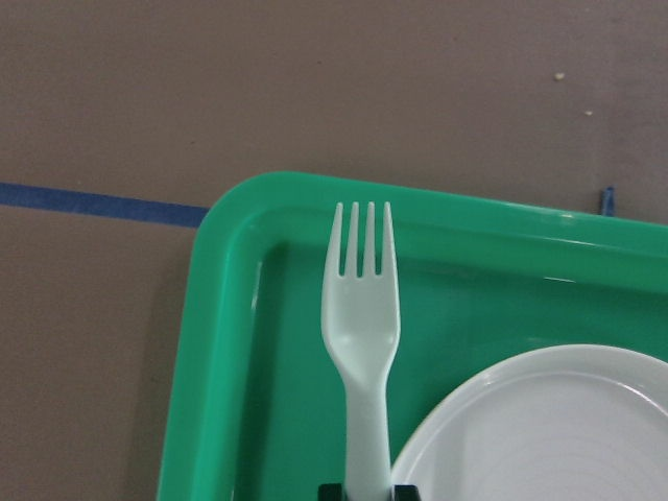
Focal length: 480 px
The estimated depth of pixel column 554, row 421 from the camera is 0.213 m.
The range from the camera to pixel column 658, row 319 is 0.225 m.
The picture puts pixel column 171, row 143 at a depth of 0.226 m.
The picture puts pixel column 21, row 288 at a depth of 0.214 m.
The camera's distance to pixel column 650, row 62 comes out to 0.249 m.
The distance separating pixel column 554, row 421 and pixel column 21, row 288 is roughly 0.242 m.
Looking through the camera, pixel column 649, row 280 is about 0.220 m away.
